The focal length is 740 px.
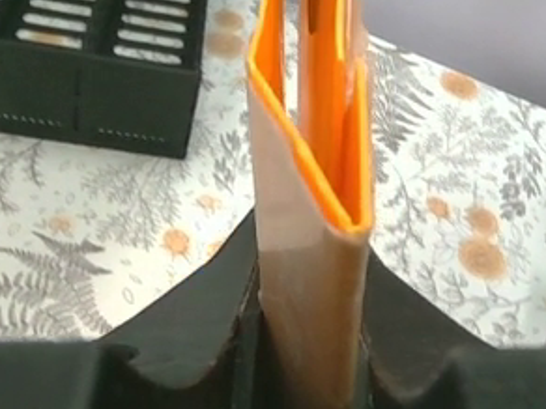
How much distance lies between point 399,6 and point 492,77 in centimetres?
12.9

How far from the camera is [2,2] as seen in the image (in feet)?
2.056

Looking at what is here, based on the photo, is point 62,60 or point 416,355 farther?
point 62,60

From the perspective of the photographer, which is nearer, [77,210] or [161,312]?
[161,312]

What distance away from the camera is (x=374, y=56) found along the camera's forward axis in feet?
2.365

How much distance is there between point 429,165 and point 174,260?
247 millimetres

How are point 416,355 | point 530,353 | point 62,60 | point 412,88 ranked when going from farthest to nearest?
point 412,88 → point 62,60 → point 416,355 → point 530,353

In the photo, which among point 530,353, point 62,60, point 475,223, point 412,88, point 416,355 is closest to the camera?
point 530,353

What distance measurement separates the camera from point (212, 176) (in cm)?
57.4

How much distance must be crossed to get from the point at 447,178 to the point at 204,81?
229 millimetres

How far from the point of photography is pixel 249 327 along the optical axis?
9.0cm

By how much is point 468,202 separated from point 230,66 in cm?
24.3

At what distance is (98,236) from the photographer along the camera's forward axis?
1.696 feet

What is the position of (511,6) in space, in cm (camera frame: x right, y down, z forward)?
(24.2, -20.1, 71.8)

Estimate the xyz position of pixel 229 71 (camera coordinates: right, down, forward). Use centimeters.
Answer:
(-3.9, -12.1, 66.0)

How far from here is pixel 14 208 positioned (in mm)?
517

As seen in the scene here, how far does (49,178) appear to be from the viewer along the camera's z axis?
539 millimetres

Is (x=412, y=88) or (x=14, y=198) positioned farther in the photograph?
(x=412, y=88)

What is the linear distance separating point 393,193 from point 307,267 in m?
0.534

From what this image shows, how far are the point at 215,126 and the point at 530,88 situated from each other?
1.210 feet

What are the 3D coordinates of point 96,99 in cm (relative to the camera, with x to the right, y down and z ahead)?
(-12.7, -7.6, 53.0)

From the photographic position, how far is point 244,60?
0.673 metres

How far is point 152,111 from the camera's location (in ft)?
1.767
